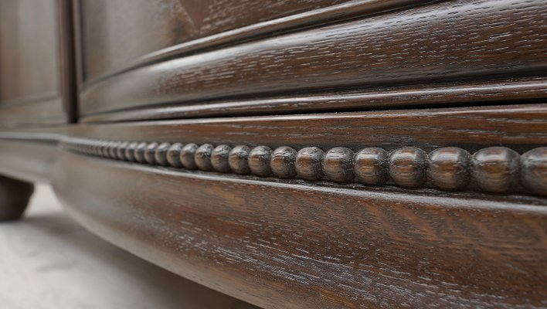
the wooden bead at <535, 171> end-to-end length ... 1.2 cm.
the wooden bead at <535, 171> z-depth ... 17.7 cm.
